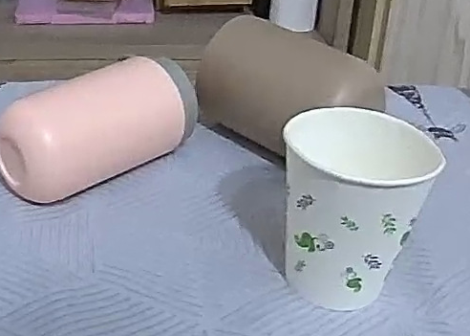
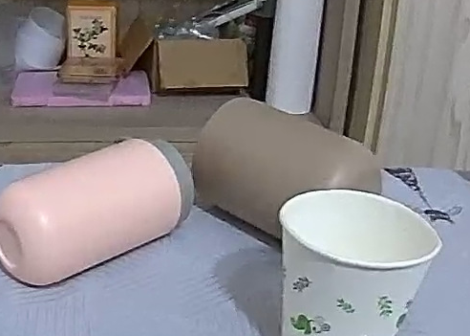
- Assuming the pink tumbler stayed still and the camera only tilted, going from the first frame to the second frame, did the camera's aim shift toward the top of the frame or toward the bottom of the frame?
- Toward the top of the frame
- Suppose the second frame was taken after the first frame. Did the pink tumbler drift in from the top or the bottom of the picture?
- The top
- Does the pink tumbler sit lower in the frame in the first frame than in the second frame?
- No
